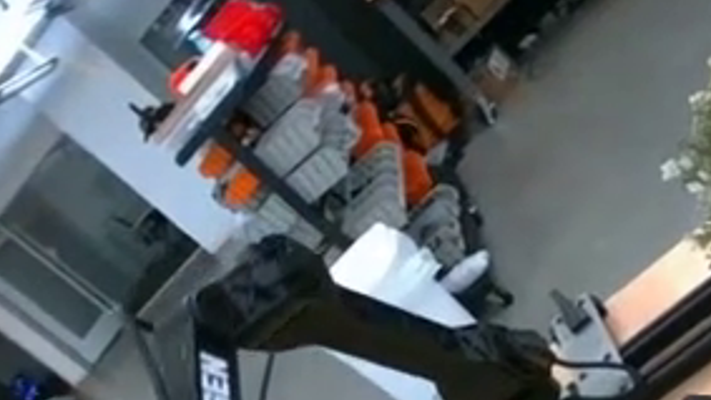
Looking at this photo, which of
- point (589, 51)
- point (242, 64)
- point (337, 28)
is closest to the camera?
point (242, 64)

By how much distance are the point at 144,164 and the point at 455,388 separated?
467.9cm

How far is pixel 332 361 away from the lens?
3.780m

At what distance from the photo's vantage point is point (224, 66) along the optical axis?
2.784 metres

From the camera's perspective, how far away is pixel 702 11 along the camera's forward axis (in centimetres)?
349.4

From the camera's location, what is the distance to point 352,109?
3444 millimetres

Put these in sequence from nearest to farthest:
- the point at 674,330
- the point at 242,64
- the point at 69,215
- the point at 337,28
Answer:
the point at 674,330 → the point at 242,64 → the point at 337,28 → the point at 69,215

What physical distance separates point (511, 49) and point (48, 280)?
3.198 meters

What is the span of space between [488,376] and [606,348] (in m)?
0.157

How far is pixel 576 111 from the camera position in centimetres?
374.5

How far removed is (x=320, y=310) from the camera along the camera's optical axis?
56.9 centimetres

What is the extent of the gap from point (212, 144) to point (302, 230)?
43.9 cm

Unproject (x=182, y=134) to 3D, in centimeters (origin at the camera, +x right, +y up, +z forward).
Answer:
(-59.8, 22.0, 279.0)

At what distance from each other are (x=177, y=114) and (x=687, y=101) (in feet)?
5.857

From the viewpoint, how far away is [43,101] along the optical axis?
504.6 centimetres

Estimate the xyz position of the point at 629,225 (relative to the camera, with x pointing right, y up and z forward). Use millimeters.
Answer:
(875, -87, 2675)

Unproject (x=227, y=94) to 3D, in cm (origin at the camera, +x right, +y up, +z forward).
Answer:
(-43.7, 35.1, 277.3)

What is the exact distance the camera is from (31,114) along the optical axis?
506.2cm

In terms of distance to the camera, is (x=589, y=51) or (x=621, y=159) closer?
(x=621, y=159)

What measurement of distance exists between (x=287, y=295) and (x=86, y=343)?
198.28 inches

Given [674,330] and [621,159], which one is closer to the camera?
[674,330]

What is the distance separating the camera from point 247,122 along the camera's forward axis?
3.049m
